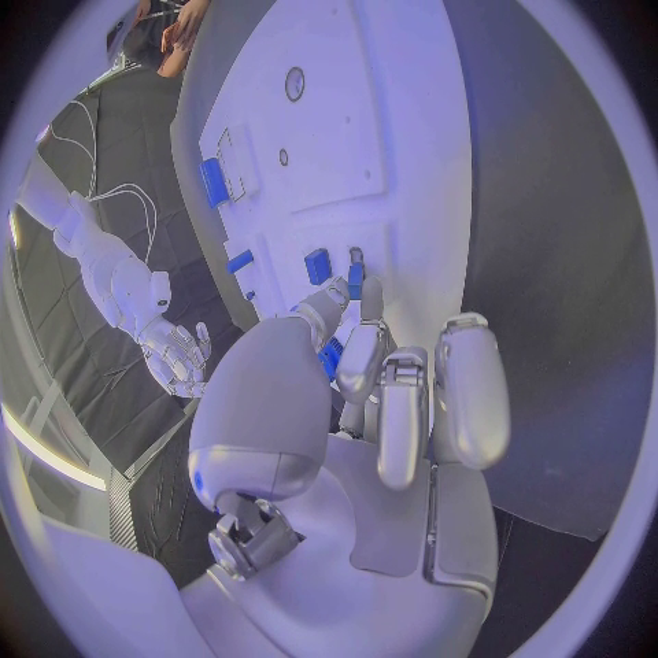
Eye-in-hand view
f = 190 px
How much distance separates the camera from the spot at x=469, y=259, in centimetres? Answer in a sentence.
Looking through the camera, the spot at x=469, y=259 is about 9.0 cm away.
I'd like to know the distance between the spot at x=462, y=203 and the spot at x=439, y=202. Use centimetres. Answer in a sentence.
The vector from the spot at x=462, y=203 to the spot at x=439, y=202 has a length of 1.3 cm.
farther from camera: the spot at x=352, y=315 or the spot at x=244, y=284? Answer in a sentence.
Of the two, the spot at x=352, y=315 and the spot at x=244, y=284, the farther is the spot at x=244, y=284.
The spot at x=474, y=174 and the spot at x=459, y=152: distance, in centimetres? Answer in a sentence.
Measured in 3D, the distance from the spot at x=474, y=174 to the spot at x=459, y=152 is 1.2 cm.
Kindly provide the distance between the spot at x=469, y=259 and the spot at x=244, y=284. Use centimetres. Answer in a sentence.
The real-world distance between the spot at x=469, y=259 and the spot at x=244, y=284 is approximately 34.5 cm.
